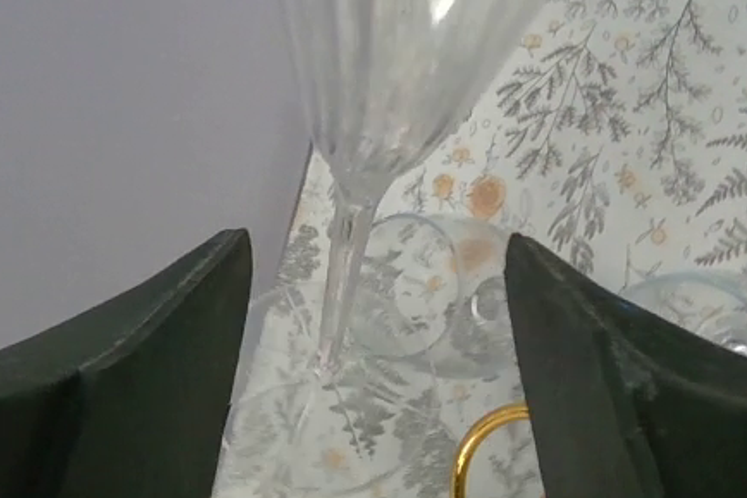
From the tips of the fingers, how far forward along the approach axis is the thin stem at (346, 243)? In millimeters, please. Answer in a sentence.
The remaining forward travel before the fingers are even with the thin stem at (346, 243) is 219 millimeters.

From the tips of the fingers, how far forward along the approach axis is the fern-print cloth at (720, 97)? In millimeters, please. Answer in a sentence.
The remaining forward travel before the fingers are even with the fern-print cloth at (720, 97) is 220 millimeters.

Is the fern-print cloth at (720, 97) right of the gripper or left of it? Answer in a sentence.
Relative to my fingers, the fern-print cloth at (720, 97) is on my right.

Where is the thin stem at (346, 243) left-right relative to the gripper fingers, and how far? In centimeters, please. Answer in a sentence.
The side-to-side move that centers the gripper on the thin stem at (346, 243) is 3.0 centimeters left.

